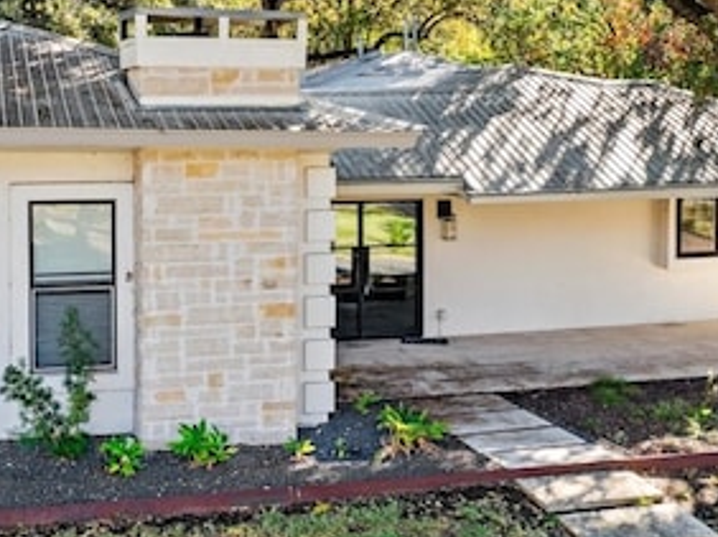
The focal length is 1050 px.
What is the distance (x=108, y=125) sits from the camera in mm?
8444

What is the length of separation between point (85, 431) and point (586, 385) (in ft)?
18.3

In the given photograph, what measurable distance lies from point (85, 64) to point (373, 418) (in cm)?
452

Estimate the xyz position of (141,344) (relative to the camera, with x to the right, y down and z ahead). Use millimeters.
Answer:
(-1888, 657, 9016)

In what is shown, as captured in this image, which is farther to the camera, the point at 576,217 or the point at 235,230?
the point at 576,217

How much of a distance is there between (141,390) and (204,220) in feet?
5.20

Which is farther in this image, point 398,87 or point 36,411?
point 398,87

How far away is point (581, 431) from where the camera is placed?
10402 millimetres

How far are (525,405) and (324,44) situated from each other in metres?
16.2

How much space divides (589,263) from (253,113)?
696 centimetres

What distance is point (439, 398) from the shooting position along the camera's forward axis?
446 inches

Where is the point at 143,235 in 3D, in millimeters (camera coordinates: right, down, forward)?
(-1846, -283, 8851)

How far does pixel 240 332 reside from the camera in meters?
9.28

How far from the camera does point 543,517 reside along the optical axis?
27.9ft

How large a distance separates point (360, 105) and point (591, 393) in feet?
16.6

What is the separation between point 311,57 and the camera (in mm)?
25689

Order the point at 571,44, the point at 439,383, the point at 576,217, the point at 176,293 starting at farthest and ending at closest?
the point at 571,44 → the point at 576,217 → the point at 439,383 → the point at 176,293

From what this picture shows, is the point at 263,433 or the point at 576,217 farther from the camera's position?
the point at 576,217

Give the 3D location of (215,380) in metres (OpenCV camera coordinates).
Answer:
(-1.28, 0.98, 9.27)

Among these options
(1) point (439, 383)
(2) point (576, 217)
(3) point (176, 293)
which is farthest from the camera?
(2) point (576, 217)

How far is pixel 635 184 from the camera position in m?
13.3

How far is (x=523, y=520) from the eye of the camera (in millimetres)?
8440

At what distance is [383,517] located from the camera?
27.2 ft
